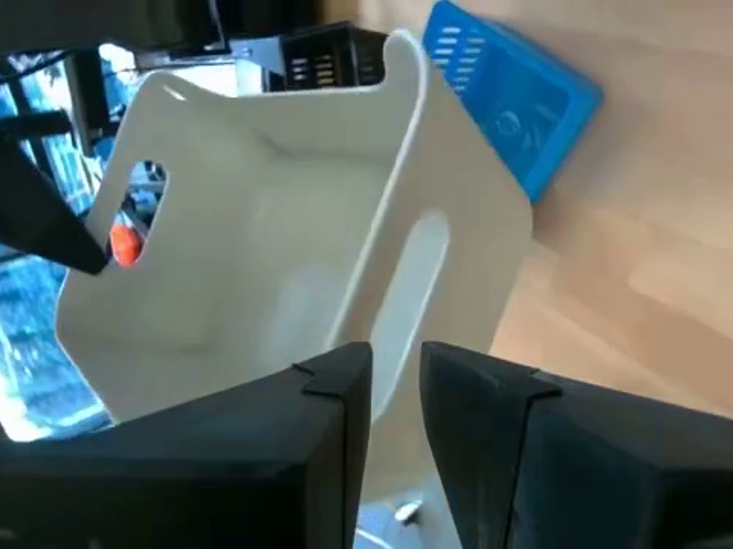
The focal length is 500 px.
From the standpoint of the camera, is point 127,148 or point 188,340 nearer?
point 127,148

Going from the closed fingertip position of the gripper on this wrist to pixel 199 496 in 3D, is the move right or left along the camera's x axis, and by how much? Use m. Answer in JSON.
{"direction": "left", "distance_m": 0.018}

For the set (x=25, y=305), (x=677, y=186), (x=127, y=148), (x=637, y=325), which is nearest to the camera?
(x=127, y=148)

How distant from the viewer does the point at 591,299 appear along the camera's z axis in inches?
14.22

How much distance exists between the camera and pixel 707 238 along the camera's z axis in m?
0.284

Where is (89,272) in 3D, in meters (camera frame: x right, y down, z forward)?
(-0.141, -0.001, 0.245)

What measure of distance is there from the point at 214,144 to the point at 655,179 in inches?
10.13

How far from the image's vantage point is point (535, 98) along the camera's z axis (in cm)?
33.8

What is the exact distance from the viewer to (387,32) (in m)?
0.442

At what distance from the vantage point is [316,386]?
2.84 inches

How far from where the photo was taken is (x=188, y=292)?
29.0 cm

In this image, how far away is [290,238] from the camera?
0.284 meters

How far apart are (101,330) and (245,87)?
48.7 cm

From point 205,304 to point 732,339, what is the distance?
1.020 ft

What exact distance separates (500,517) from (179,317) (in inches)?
10.13

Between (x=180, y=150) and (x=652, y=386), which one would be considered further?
(x=652, y=386)

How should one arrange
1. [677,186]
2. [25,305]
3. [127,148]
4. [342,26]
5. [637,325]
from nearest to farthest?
[127,148] < [677,186] < [637,325] < [342,26] < [25,305]

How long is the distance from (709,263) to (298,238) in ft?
0.774

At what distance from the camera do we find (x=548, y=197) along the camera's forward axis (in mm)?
363

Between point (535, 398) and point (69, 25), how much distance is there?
1.504 ft

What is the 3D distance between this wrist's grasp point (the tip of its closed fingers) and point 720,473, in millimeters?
76

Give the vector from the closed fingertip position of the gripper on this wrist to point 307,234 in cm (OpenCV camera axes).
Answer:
(-4.0, -4.3, 16.9)

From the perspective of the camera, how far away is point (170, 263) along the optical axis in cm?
28.1

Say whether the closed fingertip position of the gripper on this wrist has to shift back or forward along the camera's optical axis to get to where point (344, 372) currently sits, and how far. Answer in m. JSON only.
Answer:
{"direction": "back", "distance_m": 0.027}

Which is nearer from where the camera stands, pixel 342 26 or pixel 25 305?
pixel 342 26

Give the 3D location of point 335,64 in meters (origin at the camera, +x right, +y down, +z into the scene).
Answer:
(-0.030, -0.200, 0.471)

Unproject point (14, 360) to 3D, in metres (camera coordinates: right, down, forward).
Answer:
(-1.930, 0.473, 2.622)
